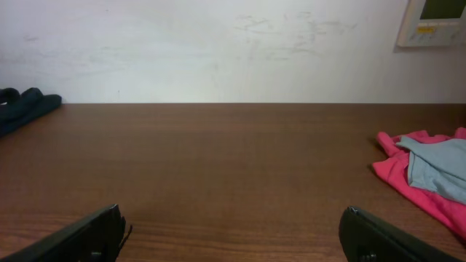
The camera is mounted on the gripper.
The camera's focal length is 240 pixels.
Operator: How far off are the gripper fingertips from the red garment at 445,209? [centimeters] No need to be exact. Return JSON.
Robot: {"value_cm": 33}
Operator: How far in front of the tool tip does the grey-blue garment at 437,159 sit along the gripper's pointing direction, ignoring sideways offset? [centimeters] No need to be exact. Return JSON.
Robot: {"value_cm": 24}
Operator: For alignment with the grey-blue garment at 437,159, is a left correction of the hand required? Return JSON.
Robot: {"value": false}
